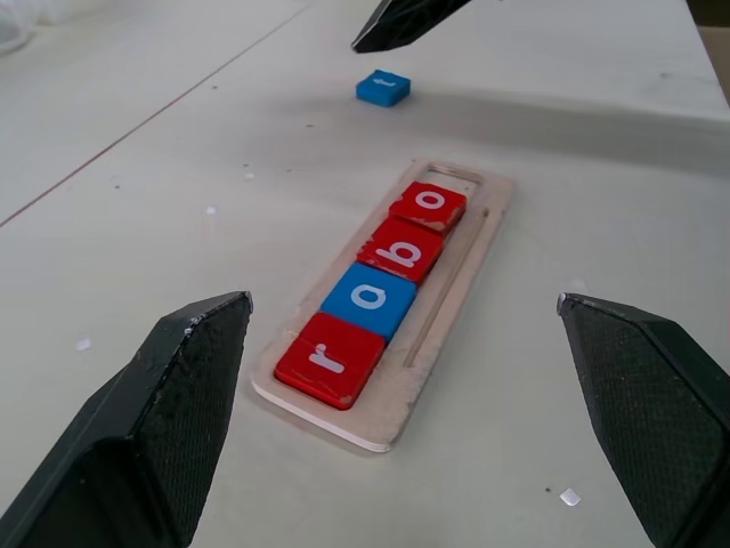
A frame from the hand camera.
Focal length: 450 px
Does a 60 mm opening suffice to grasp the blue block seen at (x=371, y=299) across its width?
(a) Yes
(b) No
a
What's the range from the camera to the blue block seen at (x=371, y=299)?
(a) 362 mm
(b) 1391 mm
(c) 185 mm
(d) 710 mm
c
